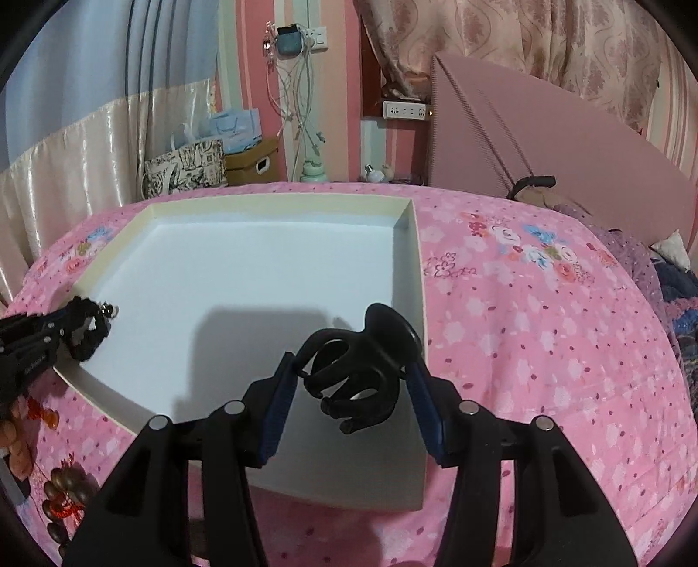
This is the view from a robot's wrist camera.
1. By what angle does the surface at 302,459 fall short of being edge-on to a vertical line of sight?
90 deg
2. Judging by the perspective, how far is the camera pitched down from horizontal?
44 deg
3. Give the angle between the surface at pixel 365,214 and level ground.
82 deg
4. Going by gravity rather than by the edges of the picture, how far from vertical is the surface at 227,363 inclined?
87 deg
